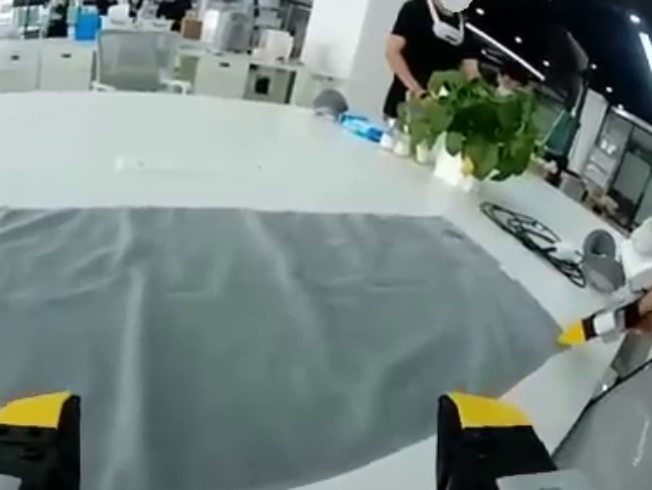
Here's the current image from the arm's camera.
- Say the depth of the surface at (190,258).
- 35.6 centimetres.
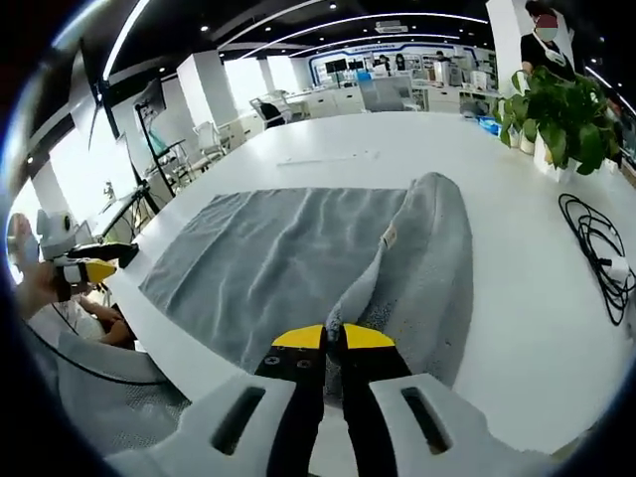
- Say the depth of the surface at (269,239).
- 32.8 centimetres.
